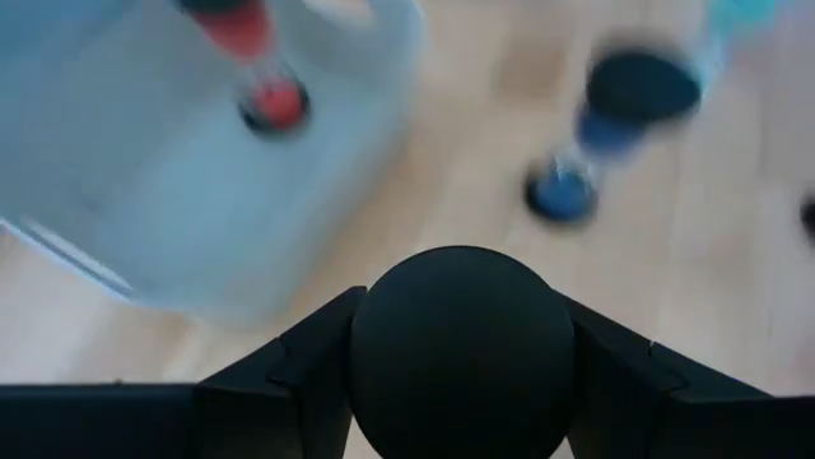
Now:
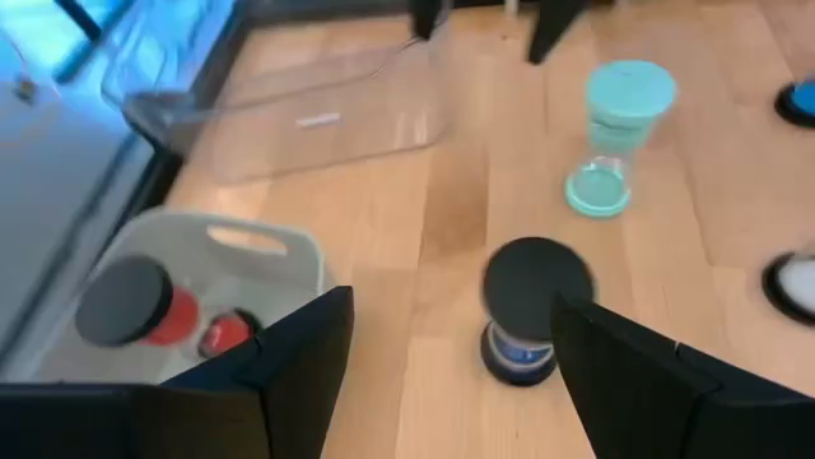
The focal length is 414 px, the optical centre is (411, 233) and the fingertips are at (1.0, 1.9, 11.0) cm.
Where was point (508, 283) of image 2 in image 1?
[624, 77]
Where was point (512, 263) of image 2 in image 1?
[626, 67]
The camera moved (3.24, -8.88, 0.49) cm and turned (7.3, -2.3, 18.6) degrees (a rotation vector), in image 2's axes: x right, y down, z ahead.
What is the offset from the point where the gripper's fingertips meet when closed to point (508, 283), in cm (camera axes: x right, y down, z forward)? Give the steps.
Same point in image 1: (624, 77)
Lens distortion: small
With the camera's turn undone = (624, 77) rotated by (-7.3, 2.3, -18.6) degrees = (583, 72)
Shift in y = 72 - 283 = -211 px
Pixels from centre = 72 - 233 = -161 px
Depth = (focal length × move down - pixels from centre × move ahead) / shift = (414 × (-8.88) - (-161) × 0.49) / (-211) = (-3676.32 - (-78.89)) / (-211) = -3597.43 / (-211) = 17.0 cm
Right of the camera = (x - centre x) × depth / focal length = (508 - 411) × 17.0 / 414 = 4.0 cm
Down from the camera = (y - centre y) × depth / focal length = (283 - 233) × 17.0 / 414 = 2.1 cm
Offset = (right, down, depth) - fingertips = (4.0, 2.1, 17.0) - (1.0, 1.9, 11.0) = (3.0, 0.2, 6.0) cm
Would closing now pinch that exact spot? no
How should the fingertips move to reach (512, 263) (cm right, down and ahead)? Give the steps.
Same point in image 1: (626, 67)
Lens distortion: small
With the camera's turn undone = (626, 67) rotated by (-7.3, 2.3, -18.6) degrees = (581, 63)
Shift in y = 63 - 263 = -200 px
Pixels from centre = 63 - 233 = -170 px
Depth = (focal length × move down - pixels from centre × move ahead) / shift = (414 × (-8.88) - (-170) × 0.49) / (-200) = (-3676.32 - (-83.3)) / (-200) = -3593.02 / (-200) = 18.0 cm
Right of the camera = (x - centre x) × depth / focal length = (512 - 411) × 18.0 / 414 = 4.4 cm
Down from the camera = (y - centre y) × depth / focal length = (263 - 233) × 18.0 / 414 = 1.3 cm
Offset = (right, down, depth) - fingertips = (4.4, 1.3, 18.0) - (1.0, 1.9, 11.0) = (3.4, -0.6, 7.0) cm
Would closing now pinch that exact spot? no
